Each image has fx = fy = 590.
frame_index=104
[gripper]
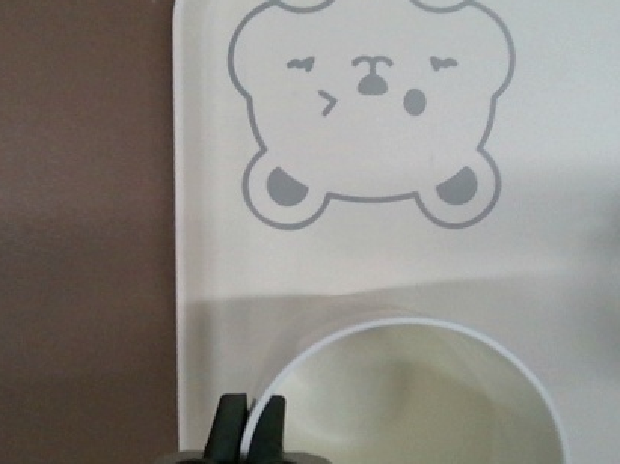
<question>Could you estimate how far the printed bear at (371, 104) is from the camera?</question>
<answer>0.213 m.</answer>
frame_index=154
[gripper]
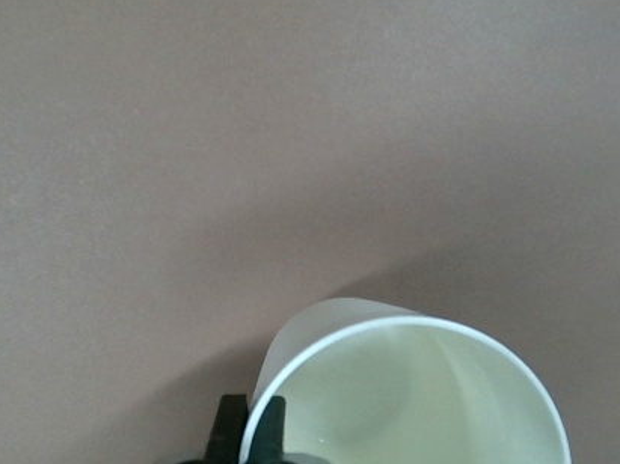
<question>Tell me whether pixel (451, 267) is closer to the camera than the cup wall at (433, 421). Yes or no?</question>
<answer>No.</answer>
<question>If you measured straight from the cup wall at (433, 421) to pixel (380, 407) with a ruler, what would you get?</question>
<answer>0.021 m.</answer>
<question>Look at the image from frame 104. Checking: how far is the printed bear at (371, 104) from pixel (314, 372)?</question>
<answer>0.099 m.</answer>
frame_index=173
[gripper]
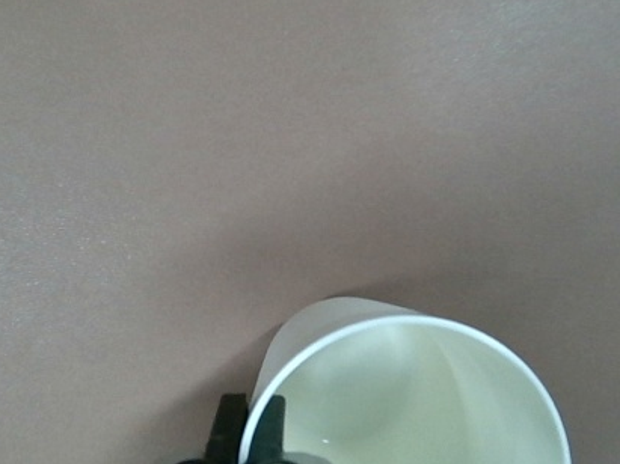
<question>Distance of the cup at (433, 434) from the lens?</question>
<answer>0.193 m.</answer>
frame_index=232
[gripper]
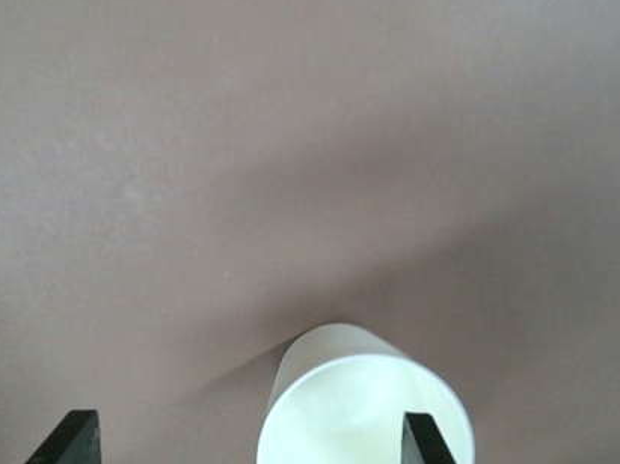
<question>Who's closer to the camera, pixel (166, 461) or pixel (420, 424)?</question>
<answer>Pixel (420, 424).</answer>
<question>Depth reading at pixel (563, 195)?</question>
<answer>0.289 m.</answer>
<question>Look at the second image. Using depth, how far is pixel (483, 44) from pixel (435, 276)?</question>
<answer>0.108 m.</answer>
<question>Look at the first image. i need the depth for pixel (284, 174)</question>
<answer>0.213 m.</answer>
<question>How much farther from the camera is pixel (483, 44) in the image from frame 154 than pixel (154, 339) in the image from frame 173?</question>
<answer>0.060 m.</answer>
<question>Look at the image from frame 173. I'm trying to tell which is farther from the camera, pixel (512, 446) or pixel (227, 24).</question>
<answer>Pixel (227, 24).</answer>
